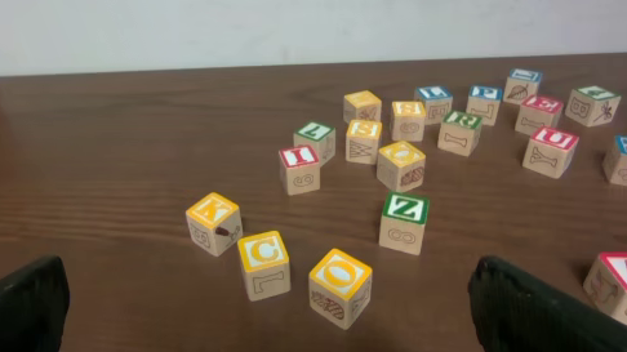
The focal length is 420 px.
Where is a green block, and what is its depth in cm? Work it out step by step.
Pixel: (407, 208)
Opposite edges: (385, 203), (427, 212)
Size in pixels = √((427 − 385)² + (212 − 203)²) = 43 px
Real size ≈ 2.9 cm
Distance from the camera = focal length × real size ÷ size in pixels = 420 × 2.9 ÷ 43 = 28.3 cm
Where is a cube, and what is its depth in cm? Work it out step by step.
Pixel: (341, 280)
Opposite edges: (321, 315), (357, 260)
Size in pixels = √((357 − 321)² + (315 − 260)²) = 66 px
Real size ≈ 4.1 cm
Distance from the camera = focal length × real size ÷ size in pixels = 420 × 4.1 ÷ 66 = 26.1 cm
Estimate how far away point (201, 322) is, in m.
0.269
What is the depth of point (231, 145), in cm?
44.7
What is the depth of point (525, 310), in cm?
7.6
